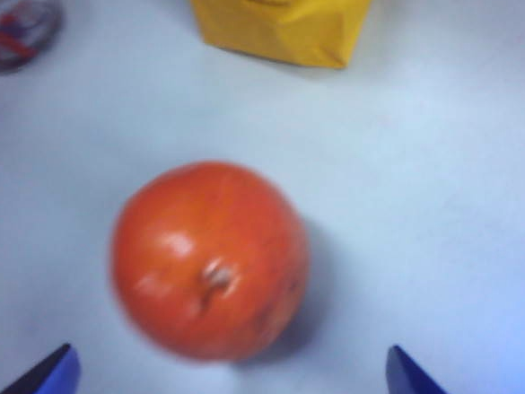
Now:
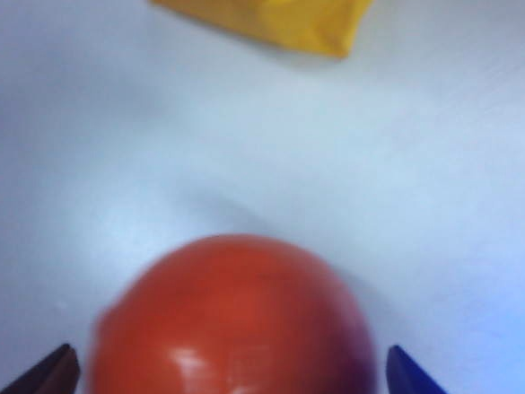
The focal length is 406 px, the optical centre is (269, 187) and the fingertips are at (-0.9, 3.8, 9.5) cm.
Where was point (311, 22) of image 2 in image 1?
[316, 40]
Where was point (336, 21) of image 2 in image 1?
[333, 36]
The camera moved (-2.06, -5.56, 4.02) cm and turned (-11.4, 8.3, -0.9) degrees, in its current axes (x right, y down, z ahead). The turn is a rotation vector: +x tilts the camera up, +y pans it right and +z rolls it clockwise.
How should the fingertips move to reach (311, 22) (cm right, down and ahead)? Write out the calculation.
Match in image 1: (316, 40)
Lens distortion: small
With the camera's turn undone = (316, 40) rotated by (11.4, -8.3, 0.9) degrees = (262, -58)
Disparity in y = -58 - 22 = -80 px
Pixels from centre = -58 - 187 = -245 px
Depth = (focal length * move down - pixels from centre * move ahead) / disparity = (406 * (-5.56) - (-245) * 4.02) / (-80) = (-2257.36 - (-984.9)) / (-80) = -1272.46 / (-80) = 15.9 cm
Right of the camera = (x - centre x) * depth / focal length = (311 - 269) * 15.9 / 406 = 1.6 cm
Down from the camera = (y - centre y) * depth / focal length = (22 - 187) * 15.9 / 406 = -6.5 cm
From the fingertips = (right, down, depth) - fingertips = (1.6, -6.5, 15.9) - (-0.9, 3.8, 9.5) = (2.5, -10.3, 6.4) cm
Would closing now pinch that exact spot? no
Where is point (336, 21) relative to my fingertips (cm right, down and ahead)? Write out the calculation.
Match in image 1: (333, 36)
Lens distortion: small
With the camera's turn undone = (333, 36) rotated by (11.4, -8.3, 0.9) degrees = (280, -61)
Disparity in y = -61 - 21 = -82 px
Pixels from centre = -61 - 187 = -248 px
Depth = (focal length * move down - pixels from centre * move ahead) / disparity = (406 * (-5.56) - (-248) * 4.02) / (-82) = (-2257.36 - (-996.96)) / (-82) = -1260.4 / (-82) = 15.4 cm
Right of the camera = (x - centre x) * depth / focal length = (336 - 269) * 15.4 / 406 = 2.5 cm
Down from the camera = (y - centre y) * depth / focal length = (21 - 187) * 15.4 / 406 = -6.3 cm
From the fingertips = (right, down, depth) - fingertips = (2.5, -6.3, 15.4) - (-0.9, 3.8, 9.5) = (3.4, -10.1, 5.9) cm
Would closing now pinch that exact spot? no
